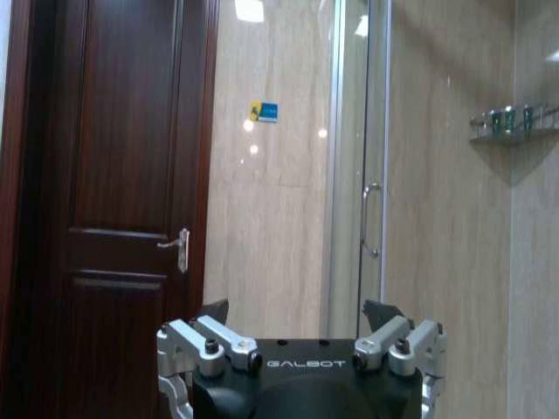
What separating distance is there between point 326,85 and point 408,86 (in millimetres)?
373

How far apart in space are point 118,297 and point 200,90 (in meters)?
0.795

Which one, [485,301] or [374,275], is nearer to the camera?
[374,275]

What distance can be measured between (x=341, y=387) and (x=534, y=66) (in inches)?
63.30

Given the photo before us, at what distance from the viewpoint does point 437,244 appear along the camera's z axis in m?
1.276

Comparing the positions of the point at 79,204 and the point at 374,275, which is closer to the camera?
the point at 374,275

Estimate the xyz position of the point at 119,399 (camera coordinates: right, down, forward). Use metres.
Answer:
(-0.741, 0.628, 1.285)

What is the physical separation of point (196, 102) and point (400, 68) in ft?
3.121

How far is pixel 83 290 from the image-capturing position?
128.3 centimetres

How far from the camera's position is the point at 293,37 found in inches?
50.77

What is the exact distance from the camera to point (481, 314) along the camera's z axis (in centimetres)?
127.8

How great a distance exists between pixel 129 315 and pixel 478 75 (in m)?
1.810

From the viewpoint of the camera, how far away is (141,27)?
1.337m

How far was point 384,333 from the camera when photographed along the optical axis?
14.6 cm

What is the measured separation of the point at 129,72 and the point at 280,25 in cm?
72.4

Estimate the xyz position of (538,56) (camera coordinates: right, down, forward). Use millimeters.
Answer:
(1084, -505, 1197)

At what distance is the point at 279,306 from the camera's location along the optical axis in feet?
4.066

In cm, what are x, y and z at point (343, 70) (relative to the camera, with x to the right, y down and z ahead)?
(27.5, -48.5, 126.4)

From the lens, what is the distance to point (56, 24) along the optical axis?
4.275 ft

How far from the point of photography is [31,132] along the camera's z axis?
121.2 centimetres

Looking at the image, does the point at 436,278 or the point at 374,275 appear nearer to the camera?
the point at 374,275
